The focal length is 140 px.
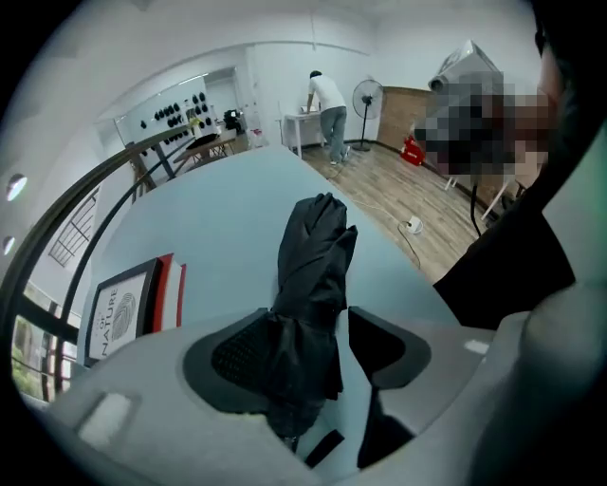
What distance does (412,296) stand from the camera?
15.1cm

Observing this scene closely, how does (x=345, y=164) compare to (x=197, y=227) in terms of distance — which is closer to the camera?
(x=197, y=227)

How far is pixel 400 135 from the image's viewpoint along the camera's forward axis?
8.312 ft

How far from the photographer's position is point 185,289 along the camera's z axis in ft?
0.57

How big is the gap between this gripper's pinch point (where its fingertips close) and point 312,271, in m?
0.03

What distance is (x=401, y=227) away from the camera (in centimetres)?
131.9

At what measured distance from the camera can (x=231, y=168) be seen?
0.46 metres

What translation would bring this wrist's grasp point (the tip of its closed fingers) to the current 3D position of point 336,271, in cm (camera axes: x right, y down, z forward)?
(1.9, -2.4, 1.4)

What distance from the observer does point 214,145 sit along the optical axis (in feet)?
3.45

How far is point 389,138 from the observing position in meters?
2.81

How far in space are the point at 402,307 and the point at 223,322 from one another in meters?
0.22

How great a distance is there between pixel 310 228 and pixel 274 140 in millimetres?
3076

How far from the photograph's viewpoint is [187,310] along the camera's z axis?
0.496ft

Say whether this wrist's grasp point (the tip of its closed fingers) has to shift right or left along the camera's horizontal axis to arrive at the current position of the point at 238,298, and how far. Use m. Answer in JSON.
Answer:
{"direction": "left", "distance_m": 0.093}

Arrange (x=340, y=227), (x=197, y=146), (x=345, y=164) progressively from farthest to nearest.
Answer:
(x=345, y=164) → (x=197, y=146) → (x=340, y=227)

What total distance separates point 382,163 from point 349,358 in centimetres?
303.1

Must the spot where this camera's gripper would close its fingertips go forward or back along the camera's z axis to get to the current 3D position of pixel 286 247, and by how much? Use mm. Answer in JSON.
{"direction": "forward", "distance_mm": 41}

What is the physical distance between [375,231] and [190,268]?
31.5 cm

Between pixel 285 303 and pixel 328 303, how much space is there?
0.116 feet

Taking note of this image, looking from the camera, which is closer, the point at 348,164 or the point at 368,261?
the point at 368,261

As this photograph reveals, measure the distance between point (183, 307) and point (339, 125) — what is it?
2.50m

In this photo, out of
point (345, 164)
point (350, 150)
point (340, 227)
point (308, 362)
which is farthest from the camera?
point (350, 150)

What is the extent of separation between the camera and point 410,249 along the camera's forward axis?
3.767 ft

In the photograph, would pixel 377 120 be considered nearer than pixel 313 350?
No

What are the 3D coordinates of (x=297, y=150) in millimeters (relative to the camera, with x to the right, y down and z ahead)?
(-151, -1635, 2385)

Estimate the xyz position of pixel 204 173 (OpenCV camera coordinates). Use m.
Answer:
(-0.410, -0.269, 0.481)

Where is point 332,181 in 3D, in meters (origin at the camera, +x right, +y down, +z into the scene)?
(0.373, -0.802, 1.895)
